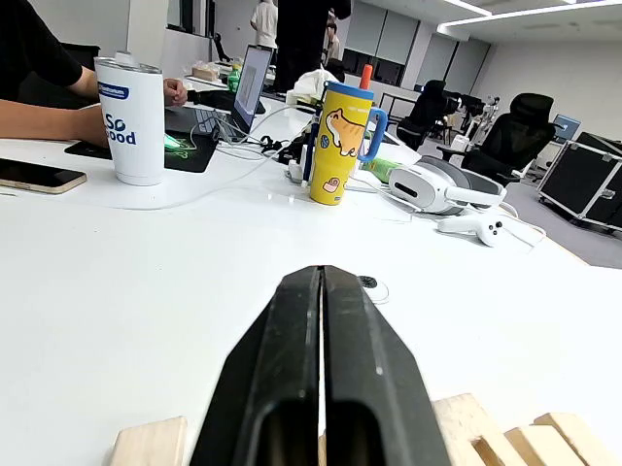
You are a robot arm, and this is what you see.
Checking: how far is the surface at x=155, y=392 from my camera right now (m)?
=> 0.213
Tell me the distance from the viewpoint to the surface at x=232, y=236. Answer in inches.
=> 16.3
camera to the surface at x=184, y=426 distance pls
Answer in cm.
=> 18.2
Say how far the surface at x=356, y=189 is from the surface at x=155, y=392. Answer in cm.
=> 59.5
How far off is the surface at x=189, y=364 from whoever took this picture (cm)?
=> 23.7
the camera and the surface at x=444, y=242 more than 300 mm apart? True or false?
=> True.
